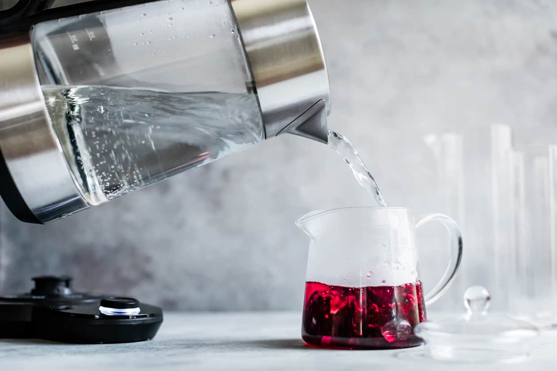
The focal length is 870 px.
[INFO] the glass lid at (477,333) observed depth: 23.0 inches
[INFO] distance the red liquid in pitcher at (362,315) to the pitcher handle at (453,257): 4.6 inches
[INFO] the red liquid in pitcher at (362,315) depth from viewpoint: 24.2 inches
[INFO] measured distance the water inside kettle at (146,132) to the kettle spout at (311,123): 4.6 inches
